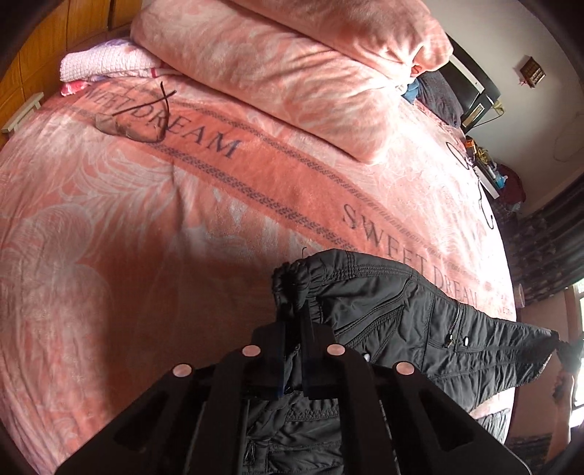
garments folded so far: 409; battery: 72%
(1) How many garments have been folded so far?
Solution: 409 garments
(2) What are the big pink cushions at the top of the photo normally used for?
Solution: They are pillows, used to rest your head on when lying down.
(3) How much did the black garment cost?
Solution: Can't tell from the photo.
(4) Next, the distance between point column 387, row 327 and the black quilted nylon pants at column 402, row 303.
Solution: 1.1 inches
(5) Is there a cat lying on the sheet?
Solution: No, there is no cat on the sheet.
